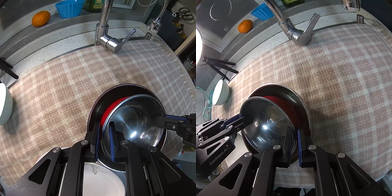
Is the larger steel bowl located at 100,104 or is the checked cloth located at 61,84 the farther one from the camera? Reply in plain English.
Between the larger steel bowl located at 100,104 and the checked cloth located at 61,84, the one lying at greater depth is the checked cloth.
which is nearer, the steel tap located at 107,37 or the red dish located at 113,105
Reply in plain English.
Of the steel tap located at 107,37 and the red dish located at 113,105, the lower depth value goes to the red dish.
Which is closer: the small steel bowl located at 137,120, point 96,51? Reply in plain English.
Comparing the small steel bowl located at 137,120 with point 96,51, the nearer to the camera is the small steel bowl located at 137,120.
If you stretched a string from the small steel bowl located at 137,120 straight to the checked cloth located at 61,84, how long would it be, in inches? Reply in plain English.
Straight-line distance, the small steel bowl located at 137,120 to the checked cloth located at 61,84: 7.2 inches.
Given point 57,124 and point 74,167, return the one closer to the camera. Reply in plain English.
Depth-wise, of point 57,124 and point 74,167, the nearer is point 74,167.
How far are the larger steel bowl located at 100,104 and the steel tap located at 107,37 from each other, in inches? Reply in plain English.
Taking depth into account, the larger steel bowl located at 100,104 and the steel tap located at 107,37 are 8.0 inches apart.
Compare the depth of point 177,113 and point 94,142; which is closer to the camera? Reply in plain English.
For point 177,113 versus point 94,142, closer to the camera is point 94,142.
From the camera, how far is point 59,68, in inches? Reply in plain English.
In camera coordinates, point 59,68 has a depth of 8.8 inches.
